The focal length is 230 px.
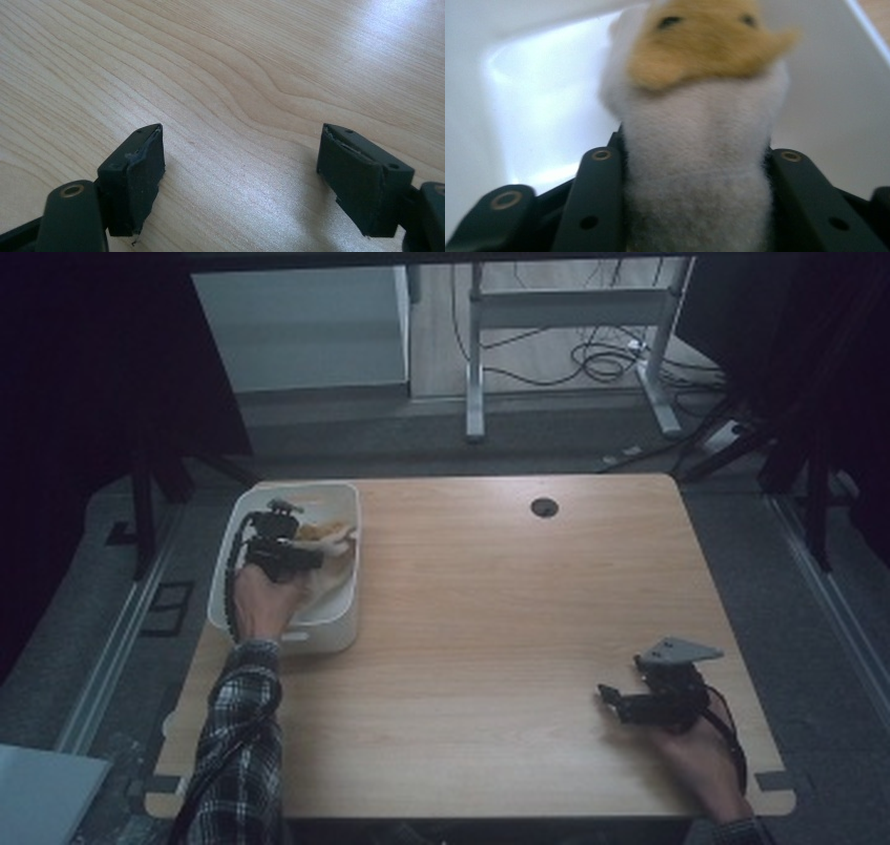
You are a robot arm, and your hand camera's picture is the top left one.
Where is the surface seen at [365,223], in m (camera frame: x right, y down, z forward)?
(0.043, 0.029, 0.067)

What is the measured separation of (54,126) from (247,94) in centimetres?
10.3

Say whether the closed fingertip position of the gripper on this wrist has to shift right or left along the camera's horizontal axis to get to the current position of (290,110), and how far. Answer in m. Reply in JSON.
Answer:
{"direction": "right", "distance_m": 0.028}

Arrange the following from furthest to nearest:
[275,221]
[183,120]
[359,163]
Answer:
[183,120] > [275,221] > [359,163]

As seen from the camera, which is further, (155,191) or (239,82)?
(239,82)

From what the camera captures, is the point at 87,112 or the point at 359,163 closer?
the point at 359,163

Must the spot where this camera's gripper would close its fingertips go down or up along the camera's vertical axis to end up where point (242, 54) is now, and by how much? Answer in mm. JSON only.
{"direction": "up", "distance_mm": 52}

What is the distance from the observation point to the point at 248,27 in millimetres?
155

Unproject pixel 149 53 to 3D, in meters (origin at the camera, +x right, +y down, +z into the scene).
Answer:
(-0.045, -0.046, 0.142)

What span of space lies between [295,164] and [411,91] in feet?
0.29

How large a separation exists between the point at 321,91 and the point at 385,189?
0.266 ft

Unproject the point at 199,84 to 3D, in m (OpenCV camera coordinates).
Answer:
(-0.013, -0.024, 0.132)

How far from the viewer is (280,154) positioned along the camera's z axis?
113 mm

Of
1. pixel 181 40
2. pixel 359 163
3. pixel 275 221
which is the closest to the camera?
pixel 359 163

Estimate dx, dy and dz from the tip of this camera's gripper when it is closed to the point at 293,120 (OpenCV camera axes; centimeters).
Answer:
(2.9, -1.0, 1.0)

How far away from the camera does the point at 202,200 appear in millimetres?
102

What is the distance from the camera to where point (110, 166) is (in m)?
0.06

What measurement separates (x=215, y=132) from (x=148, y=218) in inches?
1.98

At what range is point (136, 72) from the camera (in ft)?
0.44

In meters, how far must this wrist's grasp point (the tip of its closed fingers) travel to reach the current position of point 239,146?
0.005

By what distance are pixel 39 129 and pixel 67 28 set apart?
7.6 centimetres

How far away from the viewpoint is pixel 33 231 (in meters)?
0.06

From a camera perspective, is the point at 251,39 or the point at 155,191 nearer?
the point at 155,191

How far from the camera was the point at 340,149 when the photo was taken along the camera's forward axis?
7.7 centimetres

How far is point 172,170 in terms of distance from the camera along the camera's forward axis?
0.354 feet

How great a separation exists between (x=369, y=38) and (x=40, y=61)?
0.21 metres

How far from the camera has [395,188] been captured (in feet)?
0.20
